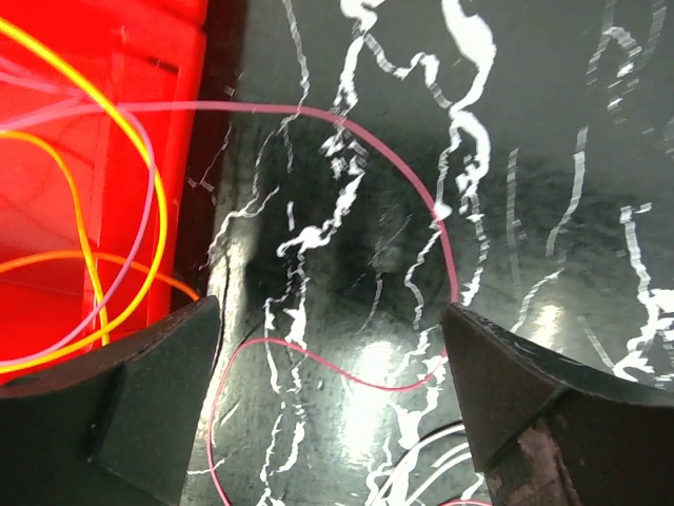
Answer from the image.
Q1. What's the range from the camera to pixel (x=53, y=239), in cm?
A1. Relative to the camera, pixel (x=53, y=239) sits at a depth of 17.4 centimeters.

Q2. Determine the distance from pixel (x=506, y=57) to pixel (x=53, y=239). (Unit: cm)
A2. Pixel (x=506, y=57) and pixel (x=53, y=239) sit about 20.4 centimeters from each other.

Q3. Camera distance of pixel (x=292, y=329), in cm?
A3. The estimated depth of pixel (x=292, y=329) from the camera is 18.3 centimeters.

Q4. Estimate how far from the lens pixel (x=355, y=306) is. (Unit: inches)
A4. Relative to the camera, pixel (x=355, y=306) sits at a depth of 7.1 inches.

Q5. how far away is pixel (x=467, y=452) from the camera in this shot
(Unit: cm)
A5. Looking through the camera, pixel (x=467, y=452) is about 10.7 centimeters away.

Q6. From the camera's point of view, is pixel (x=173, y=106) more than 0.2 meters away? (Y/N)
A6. N

